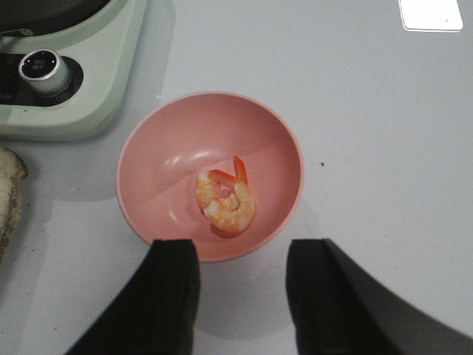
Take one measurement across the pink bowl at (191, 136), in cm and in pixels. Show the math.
Actual size ≈ 13.3 cm
Edge pixels: (124, 145), (295, 204)
Size in pixels = sqrt((295 - 124)^2 + (204 - 145)^2) = 181 px
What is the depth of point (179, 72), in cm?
37.9
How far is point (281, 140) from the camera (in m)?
0.291
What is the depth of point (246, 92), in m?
0.366
